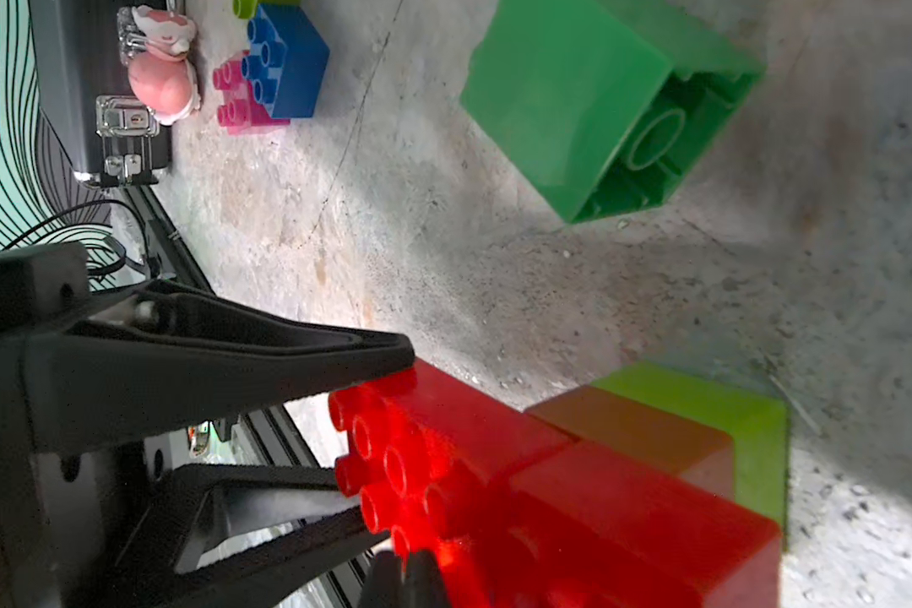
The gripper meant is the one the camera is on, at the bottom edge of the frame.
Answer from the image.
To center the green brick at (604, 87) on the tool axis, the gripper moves 1.4 inches to the right and 2.7 inches up.
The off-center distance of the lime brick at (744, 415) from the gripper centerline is 2.5 inches to the right.
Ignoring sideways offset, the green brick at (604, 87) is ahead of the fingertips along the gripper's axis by 1.4 inches.
